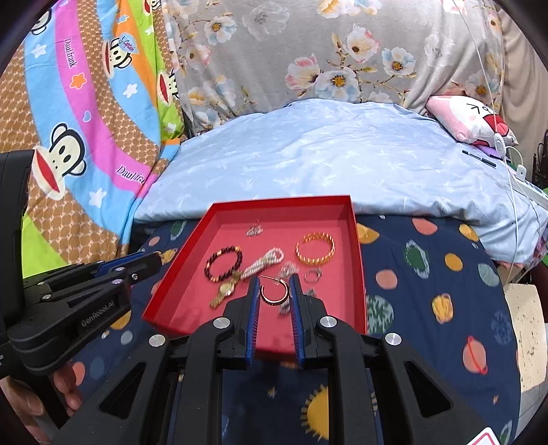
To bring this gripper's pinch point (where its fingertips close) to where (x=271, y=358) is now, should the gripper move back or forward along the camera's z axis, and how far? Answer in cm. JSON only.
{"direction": "forward", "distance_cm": 5.0}

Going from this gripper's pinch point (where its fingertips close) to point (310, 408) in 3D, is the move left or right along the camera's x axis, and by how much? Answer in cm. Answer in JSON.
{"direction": "right", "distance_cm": 3.2}

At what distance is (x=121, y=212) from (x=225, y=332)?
528mm

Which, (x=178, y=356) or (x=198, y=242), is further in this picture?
(x=198, y=242)

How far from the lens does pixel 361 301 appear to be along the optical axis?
7.38 inches

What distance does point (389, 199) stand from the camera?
0.32 meters

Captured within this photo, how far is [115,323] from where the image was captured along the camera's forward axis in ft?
0.81

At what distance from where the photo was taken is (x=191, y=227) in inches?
16.12

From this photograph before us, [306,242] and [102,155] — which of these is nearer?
[306,242]

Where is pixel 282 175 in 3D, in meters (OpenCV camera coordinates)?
(0.016, -0.114, 0.432)

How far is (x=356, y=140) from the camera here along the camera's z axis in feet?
1.83

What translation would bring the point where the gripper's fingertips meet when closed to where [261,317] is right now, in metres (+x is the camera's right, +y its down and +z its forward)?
(-0.018, 0.067, 0.107)

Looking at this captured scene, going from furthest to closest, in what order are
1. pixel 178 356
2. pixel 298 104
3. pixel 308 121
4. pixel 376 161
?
pixel 298 104 → pixel 308 121 → pixel 376 161 → pixel 178 356

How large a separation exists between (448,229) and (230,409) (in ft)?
1.32

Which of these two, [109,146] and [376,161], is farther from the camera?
[109,146]

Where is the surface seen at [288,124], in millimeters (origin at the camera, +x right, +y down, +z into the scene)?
(56, -441, 801)

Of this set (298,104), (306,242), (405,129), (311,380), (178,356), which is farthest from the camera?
(298,104)

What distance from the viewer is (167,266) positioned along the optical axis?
0.34 metres

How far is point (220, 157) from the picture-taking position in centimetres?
60.0

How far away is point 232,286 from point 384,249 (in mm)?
219

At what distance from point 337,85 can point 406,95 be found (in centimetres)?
34.7

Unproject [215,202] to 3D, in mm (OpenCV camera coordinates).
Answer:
(-116, -55, 400)

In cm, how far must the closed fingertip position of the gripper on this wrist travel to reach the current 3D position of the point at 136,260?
11.0

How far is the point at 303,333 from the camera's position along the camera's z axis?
7.5cm

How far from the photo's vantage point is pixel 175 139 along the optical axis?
82.0 cm

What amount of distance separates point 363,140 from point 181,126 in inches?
32.07

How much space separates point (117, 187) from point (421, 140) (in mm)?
951
